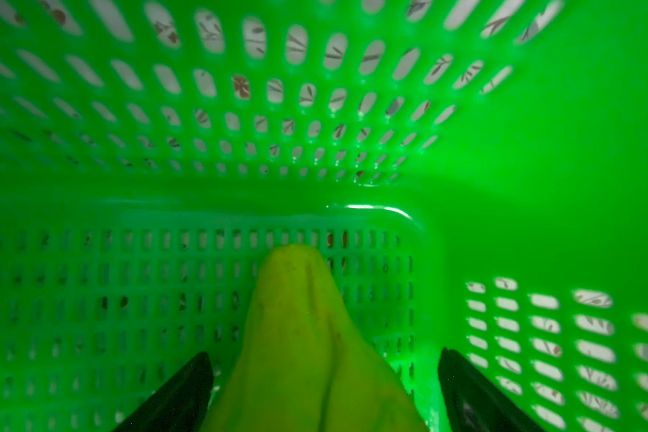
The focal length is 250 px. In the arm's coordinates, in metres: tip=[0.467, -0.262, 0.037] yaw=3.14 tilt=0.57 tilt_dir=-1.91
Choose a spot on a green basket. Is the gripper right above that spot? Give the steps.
Green basket: at (453, 141)
Spot straight below the gripper: (323, 367)
Gap right in the picture ≈ 0.034 m
Gap up in the picture ≈ 0.073 m
Picture right, in the arm's axes = (cos(yaw), sin(yaw)) = (cos(3.14), sin(3.14)) = (-1.000, 0.002)
Picture up, in the arm's axes = (-sin(yaw), cos(yaw)) = (-0.002, -1.000)
Move = gap right × picture right + gap up × picture up = 0.034 × (-1.000, 0.002) + 0.073 × (-0.002, -1.000) = (-0.034, -0.073) m
New position = tip + move = (0.467, -0.262) + (-0.034, -0.073) = (0.433, -0.335) m
Length of the move = √((-0.034)² + (-0.073)²) = 0.081 m
Lined up (within 0.02 m)? 0.081 ≥ 0.02, so no
